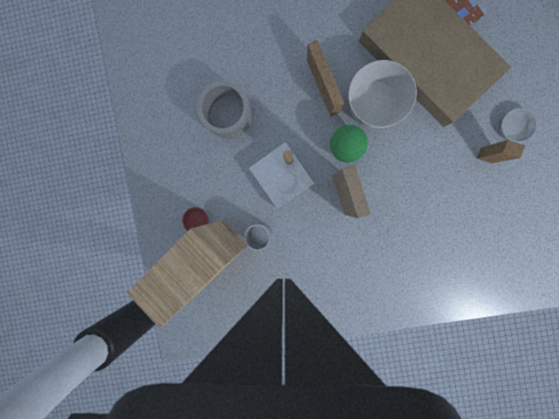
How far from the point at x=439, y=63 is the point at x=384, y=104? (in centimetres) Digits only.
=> 11
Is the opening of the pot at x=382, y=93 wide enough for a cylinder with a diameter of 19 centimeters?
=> no
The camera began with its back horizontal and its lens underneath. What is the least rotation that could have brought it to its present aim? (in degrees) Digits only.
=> 5
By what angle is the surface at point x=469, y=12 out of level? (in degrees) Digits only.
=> 0
